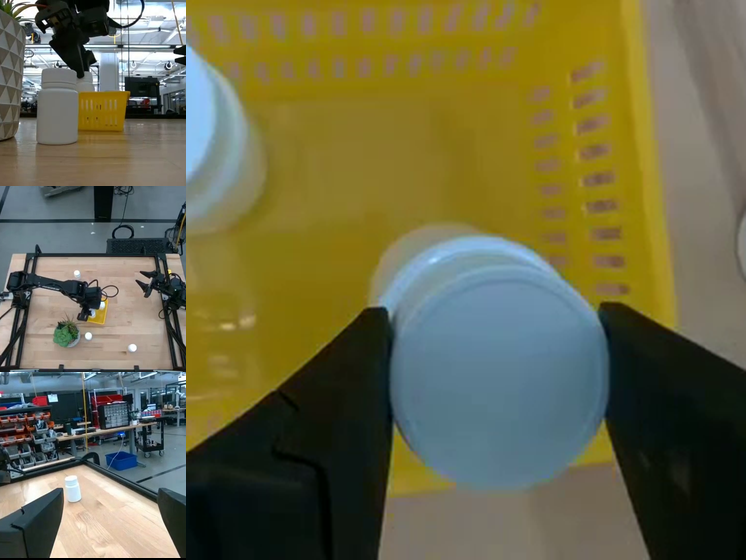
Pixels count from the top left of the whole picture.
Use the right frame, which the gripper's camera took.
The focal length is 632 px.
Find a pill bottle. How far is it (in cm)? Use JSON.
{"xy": [495, 364], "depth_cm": 9.8}
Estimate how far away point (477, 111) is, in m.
0.193
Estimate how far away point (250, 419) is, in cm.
6.8
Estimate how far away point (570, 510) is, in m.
0.194
